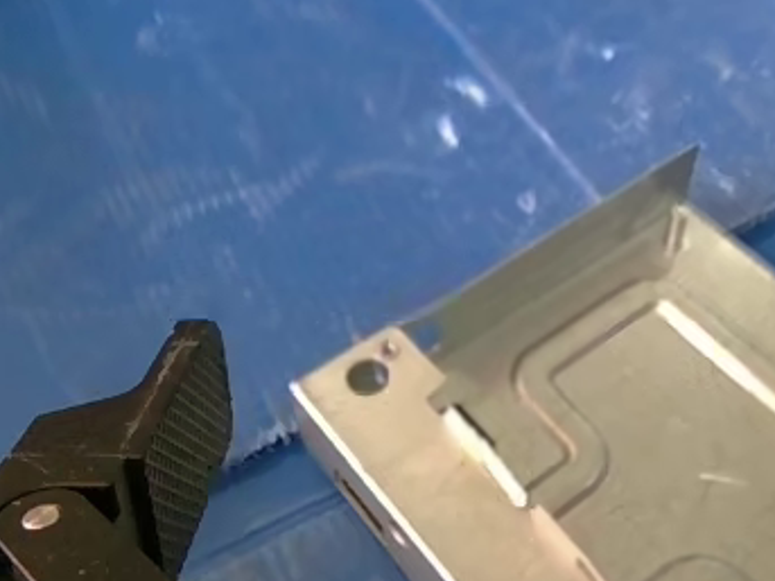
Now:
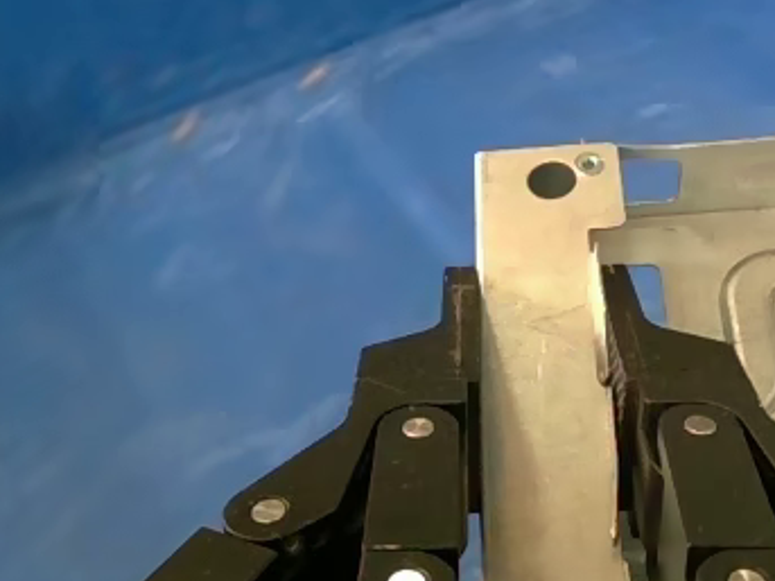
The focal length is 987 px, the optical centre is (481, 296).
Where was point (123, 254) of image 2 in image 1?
[94, 20]
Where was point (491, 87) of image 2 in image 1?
out of view
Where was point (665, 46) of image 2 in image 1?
out of view
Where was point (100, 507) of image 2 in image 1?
[60, 255]
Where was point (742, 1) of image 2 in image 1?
out of view
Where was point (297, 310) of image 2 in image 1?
[279, 80]
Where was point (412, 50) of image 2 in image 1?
out of view
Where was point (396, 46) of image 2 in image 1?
out of view
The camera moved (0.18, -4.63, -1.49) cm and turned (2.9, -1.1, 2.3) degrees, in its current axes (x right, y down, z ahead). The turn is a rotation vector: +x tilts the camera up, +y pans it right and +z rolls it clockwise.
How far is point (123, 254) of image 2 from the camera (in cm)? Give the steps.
In image 1: (94, 20)
Lens distortion: small
With the camera's turn undone = (94, 20) rotated by (-2.9, 1.1, -2.3) degrees = (111, 90)
Parallax in y = 90 - 254 = -164 px
Pixels from centre = 90 - 296 = -206 px
Depth = (focal length · move down - pixels from centre · move ahead) / parallax = (987 · (-4.63) - (-206) · (-1.49)) / (-164) = (-4569.81 - 306.94) / (-164) = -4876.75 / (-164) = 29.7 cm
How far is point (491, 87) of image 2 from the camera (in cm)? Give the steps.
In image 1: out of view, so can't triangulate
Estimated depth ≈ 34.4 cm
